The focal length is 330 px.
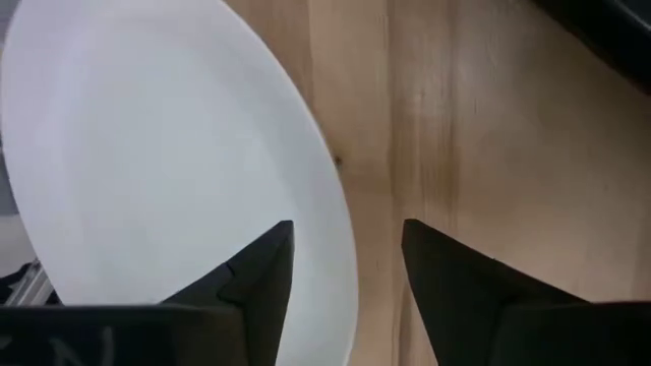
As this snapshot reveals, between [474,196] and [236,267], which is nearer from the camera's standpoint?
[236,267]

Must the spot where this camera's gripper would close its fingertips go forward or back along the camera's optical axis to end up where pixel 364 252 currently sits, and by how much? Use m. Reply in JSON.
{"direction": "forward", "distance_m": 0.037}

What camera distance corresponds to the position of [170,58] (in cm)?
15.6

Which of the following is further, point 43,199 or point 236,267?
point 43,199

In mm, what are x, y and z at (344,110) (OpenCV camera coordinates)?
(8, -28, 133)

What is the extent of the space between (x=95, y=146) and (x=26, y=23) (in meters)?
0.070

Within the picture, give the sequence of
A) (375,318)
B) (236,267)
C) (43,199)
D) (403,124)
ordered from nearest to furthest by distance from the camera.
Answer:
(236,267)
(403,124)
(375,318)
(43,199)

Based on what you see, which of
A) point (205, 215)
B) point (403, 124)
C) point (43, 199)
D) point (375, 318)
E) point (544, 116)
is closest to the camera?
point (544, 116)

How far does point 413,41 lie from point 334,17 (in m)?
0.032

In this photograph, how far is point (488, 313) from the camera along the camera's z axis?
6.1 cm

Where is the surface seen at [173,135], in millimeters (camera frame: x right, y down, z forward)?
(-77, -23, 171)

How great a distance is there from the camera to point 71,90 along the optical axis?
194 mm

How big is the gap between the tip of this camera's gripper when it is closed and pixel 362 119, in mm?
48

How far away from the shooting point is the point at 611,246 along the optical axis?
105 mm

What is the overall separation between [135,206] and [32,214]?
9.1 centimetres

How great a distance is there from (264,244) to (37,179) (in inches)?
8.75

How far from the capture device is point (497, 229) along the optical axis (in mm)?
119

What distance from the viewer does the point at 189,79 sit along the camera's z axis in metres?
0.155

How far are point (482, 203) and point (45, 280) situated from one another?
0.367 meters

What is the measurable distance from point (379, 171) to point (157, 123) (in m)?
0.120

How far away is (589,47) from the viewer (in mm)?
95

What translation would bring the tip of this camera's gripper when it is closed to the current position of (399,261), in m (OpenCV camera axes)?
(0.021, 0.016, 0.031)

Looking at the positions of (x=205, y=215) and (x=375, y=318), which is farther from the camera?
(x=205, y=215)

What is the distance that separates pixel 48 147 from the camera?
213 millimetres

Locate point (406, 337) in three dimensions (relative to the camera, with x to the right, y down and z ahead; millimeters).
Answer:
(37, 70, 148)

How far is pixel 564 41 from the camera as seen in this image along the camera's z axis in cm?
9.7

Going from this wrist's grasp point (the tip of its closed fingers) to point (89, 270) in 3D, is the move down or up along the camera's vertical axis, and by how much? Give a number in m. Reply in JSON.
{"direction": "down", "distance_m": 0.046}
